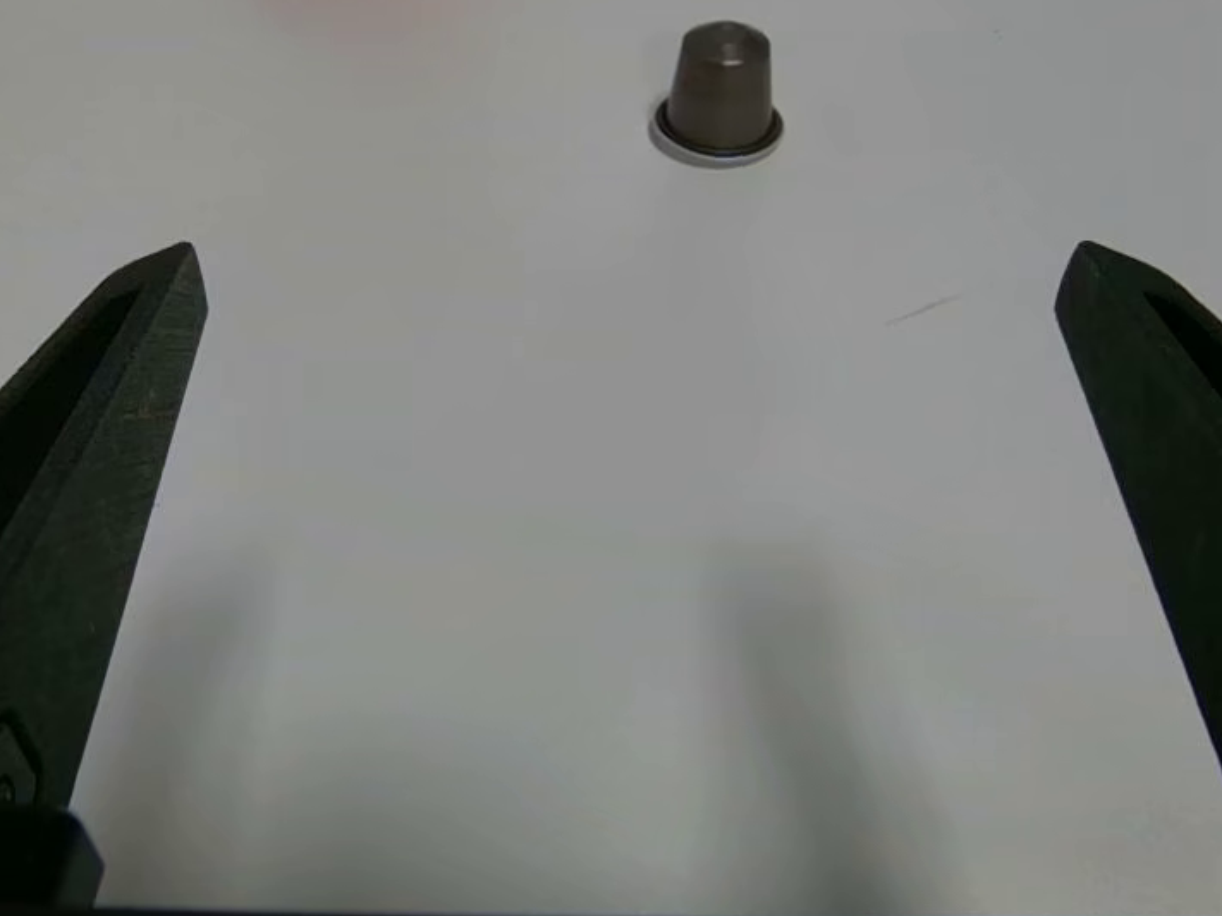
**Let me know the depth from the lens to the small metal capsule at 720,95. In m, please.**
0.284 m

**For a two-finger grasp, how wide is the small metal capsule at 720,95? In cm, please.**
3.1 cm

